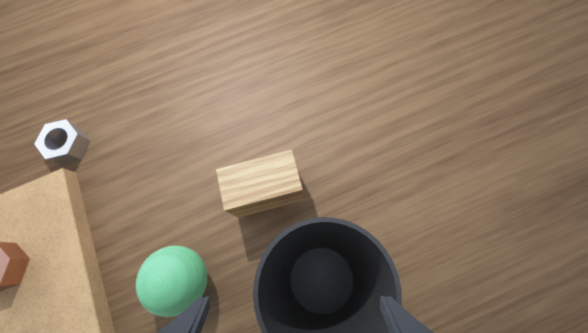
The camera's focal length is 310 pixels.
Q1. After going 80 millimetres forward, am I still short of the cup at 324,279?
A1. yes

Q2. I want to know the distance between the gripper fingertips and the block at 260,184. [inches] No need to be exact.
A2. approx 5 inches

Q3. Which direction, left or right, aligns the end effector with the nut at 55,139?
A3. Looks like left.

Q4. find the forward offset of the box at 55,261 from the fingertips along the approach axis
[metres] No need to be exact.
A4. Around 0.11 metres forward.

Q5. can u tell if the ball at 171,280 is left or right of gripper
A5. I'd say left.

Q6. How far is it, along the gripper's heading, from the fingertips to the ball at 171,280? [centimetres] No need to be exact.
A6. 7 centimetres in the pointing direction.

